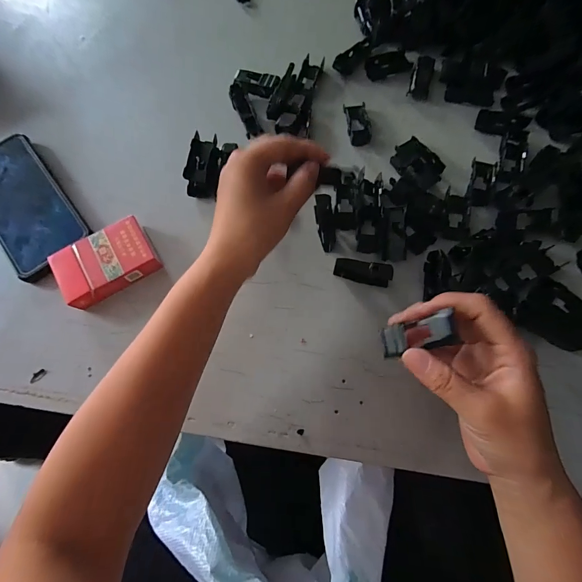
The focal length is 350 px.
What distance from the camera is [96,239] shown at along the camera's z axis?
336 mm

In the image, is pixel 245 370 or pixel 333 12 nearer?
pixel 245 370

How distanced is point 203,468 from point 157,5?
629mm

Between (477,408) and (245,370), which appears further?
(245,370)

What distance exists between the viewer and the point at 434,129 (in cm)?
38.8

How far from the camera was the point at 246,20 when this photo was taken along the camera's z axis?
1.529 feet

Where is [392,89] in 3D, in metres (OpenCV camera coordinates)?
(0.120, -0.239, 0.416)

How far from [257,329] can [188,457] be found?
0.230 metres

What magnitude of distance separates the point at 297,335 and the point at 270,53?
14.51 inches

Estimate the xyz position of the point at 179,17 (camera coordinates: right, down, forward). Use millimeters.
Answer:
(-149, -364, 467)

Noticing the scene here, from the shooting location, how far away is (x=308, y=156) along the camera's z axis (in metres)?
0.274

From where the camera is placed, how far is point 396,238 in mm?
347

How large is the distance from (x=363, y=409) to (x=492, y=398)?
0.385ft

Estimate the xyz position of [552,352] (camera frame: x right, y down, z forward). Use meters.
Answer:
(0.231, 0.055, 0.311)

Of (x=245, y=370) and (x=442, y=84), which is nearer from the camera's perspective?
(x=245, y=370)

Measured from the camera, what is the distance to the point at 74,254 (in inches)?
13.01

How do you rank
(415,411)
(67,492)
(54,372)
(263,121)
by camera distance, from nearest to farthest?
(67,492)
(415,411)
(54,372)
(263,121)

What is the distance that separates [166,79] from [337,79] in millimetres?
214

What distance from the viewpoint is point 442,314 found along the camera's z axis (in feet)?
0.722

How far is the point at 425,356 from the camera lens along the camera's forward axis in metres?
0.222

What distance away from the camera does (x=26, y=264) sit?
13.46 inches

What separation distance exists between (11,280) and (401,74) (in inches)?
19.13

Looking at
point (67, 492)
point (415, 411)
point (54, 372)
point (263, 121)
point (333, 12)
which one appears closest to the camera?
point (67, 492)
